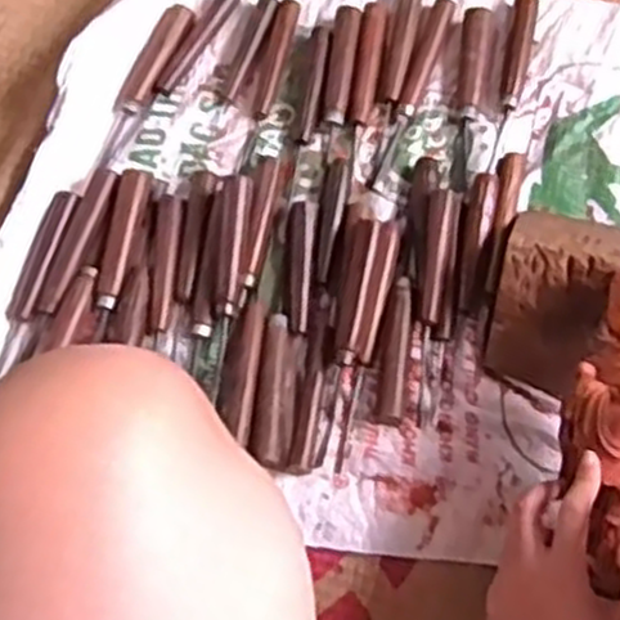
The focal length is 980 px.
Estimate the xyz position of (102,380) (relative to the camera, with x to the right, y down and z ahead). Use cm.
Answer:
(-7.8, 2.6, 39.9)

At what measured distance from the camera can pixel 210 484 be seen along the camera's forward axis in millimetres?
390

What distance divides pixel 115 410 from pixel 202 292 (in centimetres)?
36.7

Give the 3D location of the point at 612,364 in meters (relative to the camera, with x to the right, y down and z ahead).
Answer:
(0.192, 0.035, 0.603)

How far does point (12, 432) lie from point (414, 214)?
0.43m

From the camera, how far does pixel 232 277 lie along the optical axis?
2.439 ft

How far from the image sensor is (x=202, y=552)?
38.2 centimetres

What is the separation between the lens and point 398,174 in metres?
0.77

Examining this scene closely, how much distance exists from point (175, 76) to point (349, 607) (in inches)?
17.52

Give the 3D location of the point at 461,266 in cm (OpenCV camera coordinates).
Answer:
(11.3, -3.2, 72.1)

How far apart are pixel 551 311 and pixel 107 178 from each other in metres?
0.36

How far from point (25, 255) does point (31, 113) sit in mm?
128

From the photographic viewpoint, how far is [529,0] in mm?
785

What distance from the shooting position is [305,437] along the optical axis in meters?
0.71

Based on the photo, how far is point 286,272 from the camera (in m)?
0.76

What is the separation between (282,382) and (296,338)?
0.04 meters

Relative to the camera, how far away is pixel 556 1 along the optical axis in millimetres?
800

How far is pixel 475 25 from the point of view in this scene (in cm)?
79.0
